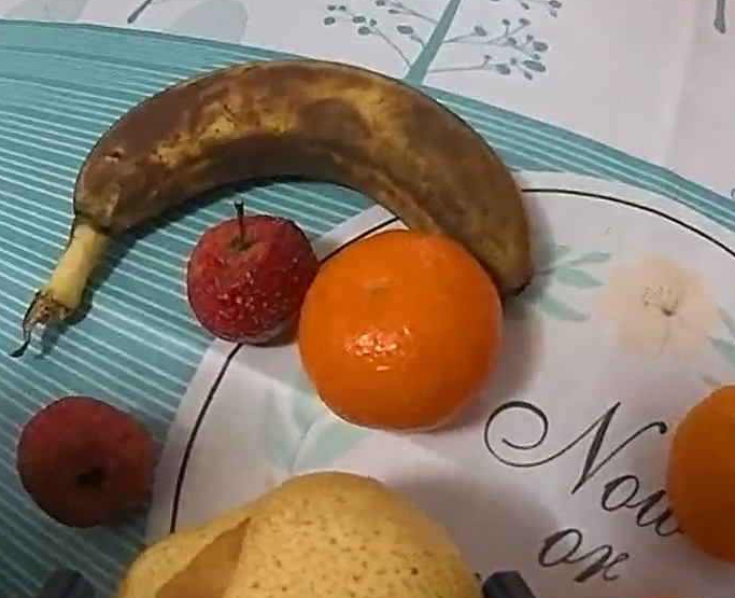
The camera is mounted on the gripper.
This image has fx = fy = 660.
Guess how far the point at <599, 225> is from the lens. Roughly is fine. 18 cm
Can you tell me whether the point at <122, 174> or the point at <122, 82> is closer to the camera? the point at <122, 174>
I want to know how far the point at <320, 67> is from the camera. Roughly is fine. 18 cm
